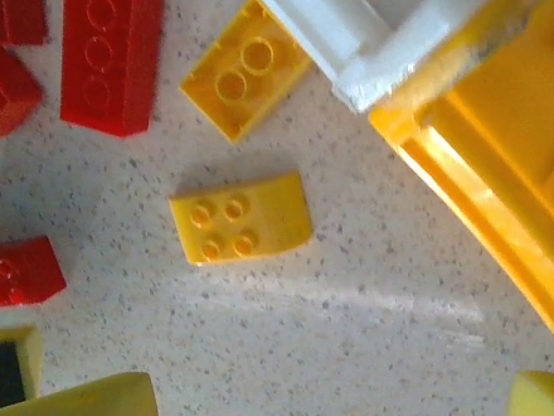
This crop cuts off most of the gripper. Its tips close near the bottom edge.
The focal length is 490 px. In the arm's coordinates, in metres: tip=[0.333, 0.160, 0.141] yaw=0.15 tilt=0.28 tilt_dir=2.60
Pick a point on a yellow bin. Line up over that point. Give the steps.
Yellow bin: pixel (485, 208)
Where the gripper would land: (393, 211)
Error right in the picture: about 0.033 m
Error up in the picture: about 0.013 m
Picture right, in the arm's axes = (cos(yaw), sin(yaw)) = (cos(0.15), sin(0.15)) = (0.989, 0.149)
Picture up, in the arm's axes = (-sin(yaw), cos(yaw)) = (-0.149, 0.989)
Move = error right * picture right + error up * picture up = 0.033 * (0.989, 0.149) + 0.013 * (-0.149, 0.989) = (0.031, 0.018) m
Target = tip + move = (0.333, 0.160) + (0.031, 0.018) = (0.364, 0.178) m
Distance to move = sqrt(0.031^2 + 0.018^2) = 0.036 m
Already lined up (within 0.02 m)? 0.036 >= 0.02, so no
